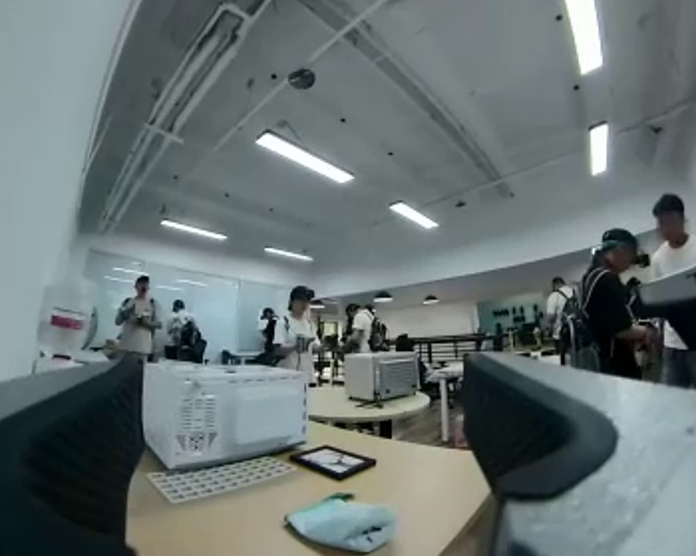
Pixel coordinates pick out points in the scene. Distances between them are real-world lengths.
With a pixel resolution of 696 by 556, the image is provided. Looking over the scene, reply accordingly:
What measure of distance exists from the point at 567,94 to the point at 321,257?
5.747 metres

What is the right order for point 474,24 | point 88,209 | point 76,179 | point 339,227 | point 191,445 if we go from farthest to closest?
point 339,227
point 88,209
point 474,24
point 76,179
point 191,445

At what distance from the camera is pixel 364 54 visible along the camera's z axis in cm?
217.7

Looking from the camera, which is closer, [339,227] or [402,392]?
[402,392]

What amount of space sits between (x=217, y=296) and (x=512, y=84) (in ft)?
19.469

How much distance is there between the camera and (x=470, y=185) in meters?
5.050

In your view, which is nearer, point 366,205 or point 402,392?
point 402,392

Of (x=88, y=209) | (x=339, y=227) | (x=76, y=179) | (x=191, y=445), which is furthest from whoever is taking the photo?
(x=339, y=227)

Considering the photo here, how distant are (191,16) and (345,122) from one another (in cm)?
212.6

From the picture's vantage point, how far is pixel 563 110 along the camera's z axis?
296.8cm

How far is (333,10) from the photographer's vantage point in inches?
69.01

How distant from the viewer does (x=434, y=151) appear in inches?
160.07

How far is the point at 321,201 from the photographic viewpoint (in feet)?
18.424

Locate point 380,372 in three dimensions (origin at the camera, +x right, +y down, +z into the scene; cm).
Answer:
(19.7, 56.2, 180.4)

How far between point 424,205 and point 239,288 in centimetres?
410.0

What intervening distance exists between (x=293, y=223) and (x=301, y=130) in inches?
128.91

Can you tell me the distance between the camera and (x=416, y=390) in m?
1.978

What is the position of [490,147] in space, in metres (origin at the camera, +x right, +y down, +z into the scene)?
(2.043, -1.744, 3.795)

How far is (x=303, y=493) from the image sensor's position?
659mm

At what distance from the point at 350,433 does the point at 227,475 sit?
1.863 ft

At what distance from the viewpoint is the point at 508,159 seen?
4084 millimetres

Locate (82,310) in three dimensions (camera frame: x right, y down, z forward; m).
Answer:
(-1.533, 0.267, 1.402)

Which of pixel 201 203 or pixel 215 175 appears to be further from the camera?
pixel 201 203
